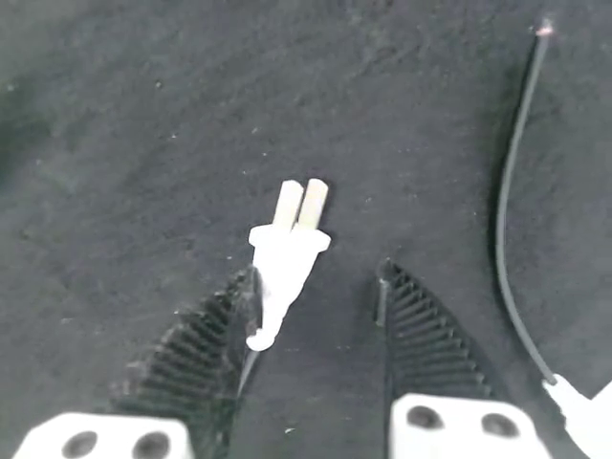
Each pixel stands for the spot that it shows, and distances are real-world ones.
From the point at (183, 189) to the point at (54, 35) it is five centimetres.
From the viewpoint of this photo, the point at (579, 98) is fourteen centimetres away.
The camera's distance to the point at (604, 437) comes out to nineteen centimetres.
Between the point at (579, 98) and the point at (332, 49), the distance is eight centimetres.
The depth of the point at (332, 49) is twelve centimetres.
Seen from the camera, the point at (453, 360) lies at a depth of nine centimetres.
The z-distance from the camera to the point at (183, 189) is twelve centimetres.
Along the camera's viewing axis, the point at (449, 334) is ten centimetres out.
